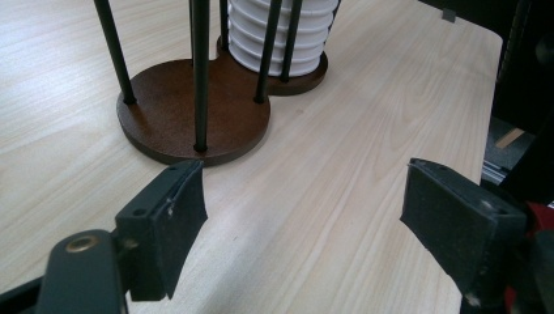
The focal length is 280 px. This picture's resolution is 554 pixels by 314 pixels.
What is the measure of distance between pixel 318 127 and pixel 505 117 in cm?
136.6

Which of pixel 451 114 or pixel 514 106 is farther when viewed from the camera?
pixel 514 106

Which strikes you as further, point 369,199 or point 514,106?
point 514,106

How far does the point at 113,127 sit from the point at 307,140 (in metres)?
0.137

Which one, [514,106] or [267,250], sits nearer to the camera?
[267,250]

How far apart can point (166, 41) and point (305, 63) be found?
0.134m

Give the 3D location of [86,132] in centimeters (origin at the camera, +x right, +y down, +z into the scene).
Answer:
(-12.4, -1.6, 18.4)

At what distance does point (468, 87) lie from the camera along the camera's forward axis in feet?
1.045

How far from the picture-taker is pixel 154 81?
0.211 metres

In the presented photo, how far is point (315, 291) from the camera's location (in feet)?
0.485

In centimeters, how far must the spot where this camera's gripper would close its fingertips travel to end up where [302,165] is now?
8.8

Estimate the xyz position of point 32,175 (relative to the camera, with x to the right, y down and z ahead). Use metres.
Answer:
(-0.139, 0.011, 0.159)

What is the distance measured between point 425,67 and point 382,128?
144 millimetres

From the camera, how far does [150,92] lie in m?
0.203

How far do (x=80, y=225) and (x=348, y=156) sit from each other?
0.574 feet

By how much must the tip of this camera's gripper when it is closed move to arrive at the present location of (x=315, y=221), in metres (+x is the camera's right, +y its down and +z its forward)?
(0.014, 0.033, 0.061)

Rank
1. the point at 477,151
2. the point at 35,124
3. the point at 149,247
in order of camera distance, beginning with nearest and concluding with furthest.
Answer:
the point at 149,247 → the point at 35,124 → the point at 477,151

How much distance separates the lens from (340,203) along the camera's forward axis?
18.5cm

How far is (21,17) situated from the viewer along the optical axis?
0.247 m

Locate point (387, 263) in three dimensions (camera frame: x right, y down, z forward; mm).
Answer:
(65, 63, 165)

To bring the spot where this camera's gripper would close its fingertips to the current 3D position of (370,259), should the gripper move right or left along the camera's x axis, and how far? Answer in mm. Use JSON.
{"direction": "right", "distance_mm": 45}

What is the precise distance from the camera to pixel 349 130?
0.233 m

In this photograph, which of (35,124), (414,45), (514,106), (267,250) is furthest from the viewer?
(514,106)

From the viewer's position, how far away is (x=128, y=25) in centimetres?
27.1

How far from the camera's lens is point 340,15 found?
377mm

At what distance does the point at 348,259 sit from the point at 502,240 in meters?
0.110

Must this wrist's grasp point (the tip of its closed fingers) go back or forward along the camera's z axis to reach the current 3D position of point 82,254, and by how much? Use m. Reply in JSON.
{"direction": "back", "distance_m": 0.055}
